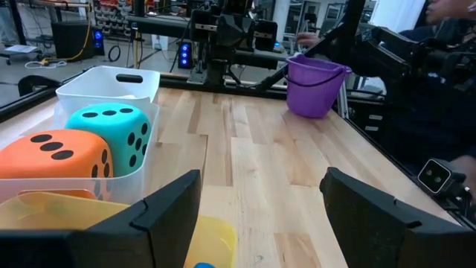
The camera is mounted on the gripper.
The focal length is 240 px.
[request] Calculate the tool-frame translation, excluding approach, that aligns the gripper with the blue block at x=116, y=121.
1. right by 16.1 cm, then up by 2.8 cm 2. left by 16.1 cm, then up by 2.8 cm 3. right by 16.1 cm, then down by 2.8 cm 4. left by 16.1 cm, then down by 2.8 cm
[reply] 4.
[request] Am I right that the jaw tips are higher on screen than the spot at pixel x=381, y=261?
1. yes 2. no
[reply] 1.
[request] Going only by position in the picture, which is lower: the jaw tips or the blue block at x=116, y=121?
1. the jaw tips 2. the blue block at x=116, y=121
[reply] 1.
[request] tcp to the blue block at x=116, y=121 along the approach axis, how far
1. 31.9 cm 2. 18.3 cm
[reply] 2.
